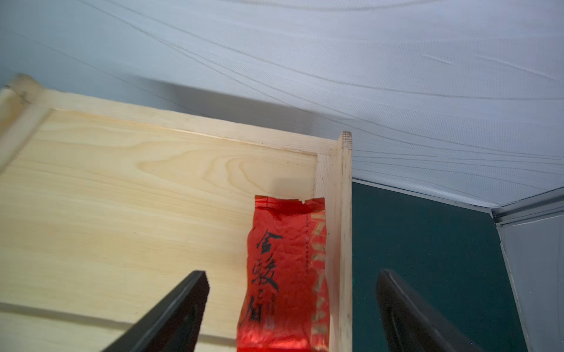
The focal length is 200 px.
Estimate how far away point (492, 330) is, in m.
0.333
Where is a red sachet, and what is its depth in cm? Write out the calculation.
Pixel: (285, 311)
Opposite edges: (247, 273), (325, 276)
Apparent size = √((325 - 247)² + (276 - 273)²) = 78 px
Real size ≈ 4.8 cm
Distance = focal length · real size / apparent size = 200 · 4.8 / 78 = 12.3 cm
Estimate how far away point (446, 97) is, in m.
0.253
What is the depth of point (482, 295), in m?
0.356
